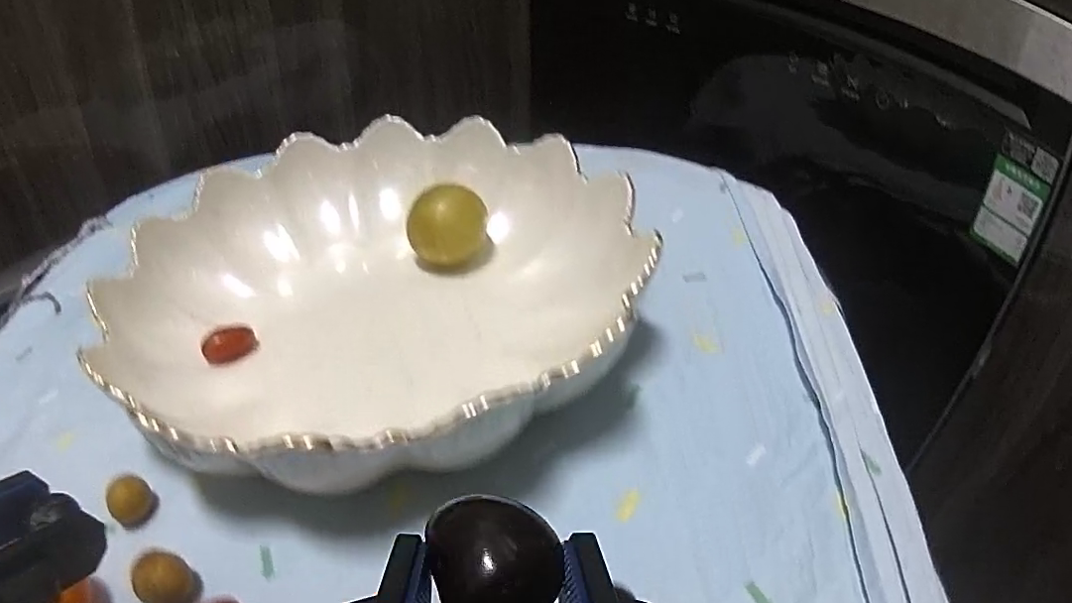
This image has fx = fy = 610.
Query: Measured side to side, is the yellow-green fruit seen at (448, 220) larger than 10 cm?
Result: No
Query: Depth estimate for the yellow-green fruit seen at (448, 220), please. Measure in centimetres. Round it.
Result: Approx. 33 cm
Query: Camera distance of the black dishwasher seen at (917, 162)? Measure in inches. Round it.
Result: Approx. 13 in
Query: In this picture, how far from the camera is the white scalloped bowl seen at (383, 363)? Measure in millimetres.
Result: Approx. 305 mm
